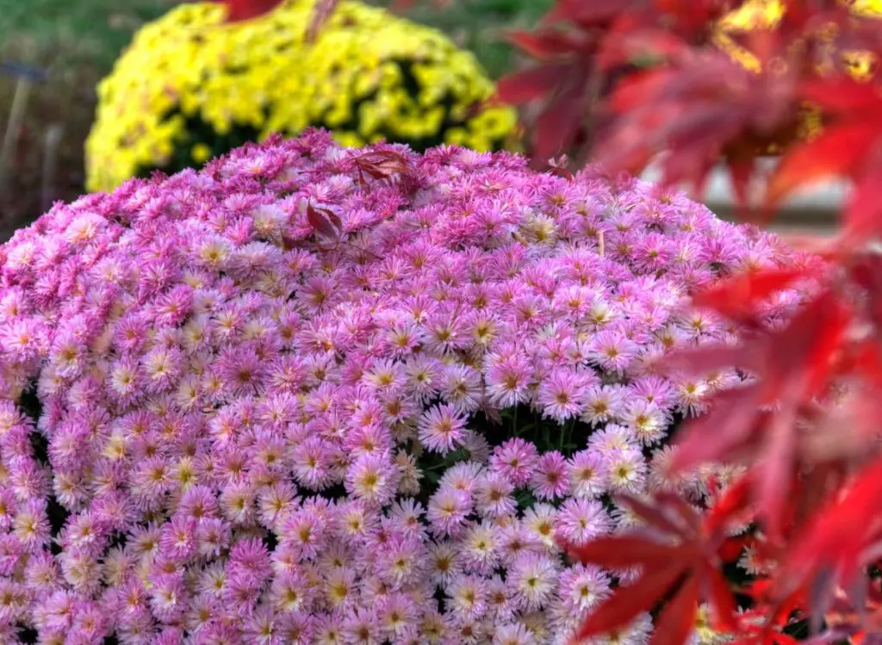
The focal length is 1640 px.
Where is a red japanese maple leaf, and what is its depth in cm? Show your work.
Location: (775, 385)
Opposite edges: (767, 530), (797, 274)
Size in pixels = sqrt((797 - 767)^2 + (530 - 274)^2) = 258 px
Real size ≈ 8.0 cm
Depth = focal length * real size / size in pixels = 1640 * 8.0 / 258 = 50.9 cm
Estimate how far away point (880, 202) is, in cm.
46.1
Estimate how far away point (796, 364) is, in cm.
50.3
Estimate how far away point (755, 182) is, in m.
0.588
